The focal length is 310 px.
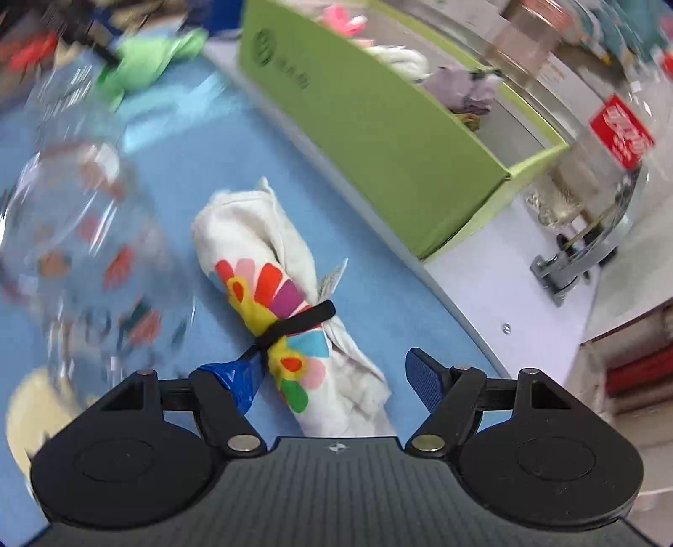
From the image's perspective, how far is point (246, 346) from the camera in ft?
0.547

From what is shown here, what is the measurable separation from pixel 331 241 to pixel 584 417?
0.597 ft

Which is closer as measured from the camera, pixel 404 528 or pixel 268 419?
pixel 404 528

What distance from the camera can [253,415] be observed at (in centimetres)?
15.1

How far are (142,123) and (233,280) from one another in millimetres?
209

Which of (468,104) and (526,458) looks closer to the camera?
(526,458)

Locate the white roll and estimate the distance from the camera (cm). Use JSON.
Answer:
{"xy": [269, 269], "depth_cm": 14.2}

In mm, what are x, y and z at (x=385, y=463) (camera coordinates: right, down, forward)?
(9, 35, 51)

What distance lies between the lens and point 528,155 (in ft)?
0.773

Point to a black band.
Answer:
[295, 324]

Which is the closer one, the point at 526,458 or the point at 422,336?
the point at 526,458

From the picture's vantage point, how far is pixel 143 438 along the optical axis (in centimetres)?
5.0

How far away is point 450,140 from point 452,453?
0.139 m

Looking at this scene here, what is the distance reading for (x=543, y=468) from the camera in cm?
4.1

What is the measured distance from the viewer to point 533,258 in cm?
25.0

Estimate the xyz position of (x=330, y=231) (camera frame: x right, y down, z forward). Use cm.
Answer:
(-0.5, -3.0, 21.6)

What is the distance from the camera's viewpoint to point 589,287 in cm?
26.4

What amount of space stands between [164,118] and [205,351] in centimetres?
21.8

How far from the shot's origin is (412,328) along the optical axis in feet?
0.643
